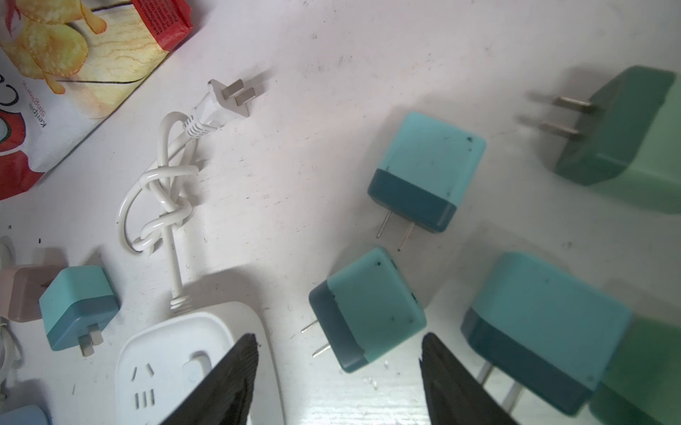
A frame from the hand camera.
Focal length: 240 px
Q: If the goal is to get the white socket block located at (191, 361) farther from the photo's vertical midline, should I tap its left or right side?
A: Right
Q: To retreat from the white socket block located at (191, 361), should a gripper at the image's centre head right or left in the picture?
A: Right
